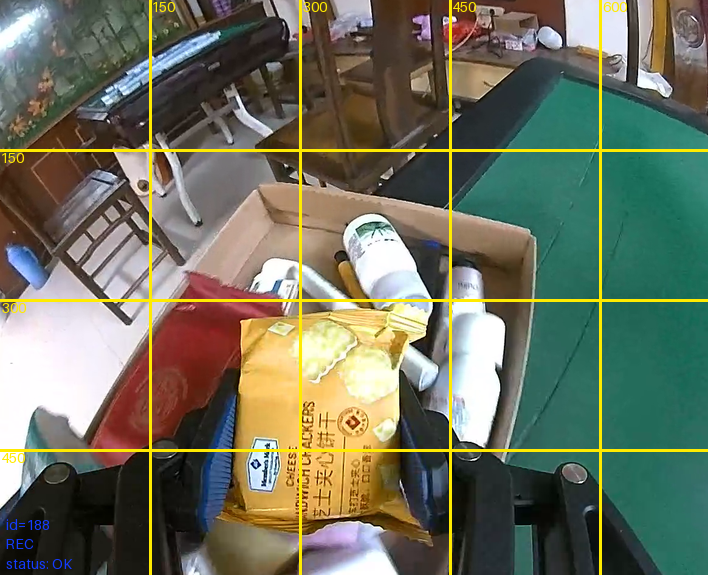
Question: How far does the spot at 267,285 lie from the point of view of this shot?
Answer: 0.229 m

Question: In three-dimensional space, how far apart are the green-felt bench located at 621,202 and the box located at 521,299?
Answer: 0.174 m

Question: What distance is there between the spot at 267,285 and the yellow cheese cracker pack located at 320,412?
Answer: 0.143 m

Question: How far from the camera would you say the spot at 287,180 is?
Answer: 1.094 m

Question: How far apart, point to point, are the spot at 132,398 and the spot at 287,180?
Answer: 1.006 m

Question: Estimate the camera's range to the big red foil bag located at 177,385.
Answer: 0.170 m

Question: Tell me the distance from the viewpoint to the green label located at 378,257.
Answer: 0.205 m

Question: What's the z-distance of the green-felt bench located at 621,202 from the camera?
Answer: 0.256 m

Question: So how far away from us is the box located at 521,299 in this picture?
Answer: 0.192 m

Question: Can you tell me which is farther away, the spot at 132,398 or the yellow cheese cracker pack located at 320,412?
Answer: the spot at 132,398

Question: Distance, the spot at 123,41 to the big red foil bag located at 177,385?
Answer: 2.964 m

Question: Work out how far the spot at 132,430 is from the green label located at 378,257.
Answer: 0.162 m

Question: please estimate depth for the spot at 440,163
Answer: 0.327 m

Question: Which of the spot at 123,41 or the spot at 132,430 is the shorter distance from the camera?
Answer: the spot at 132,430

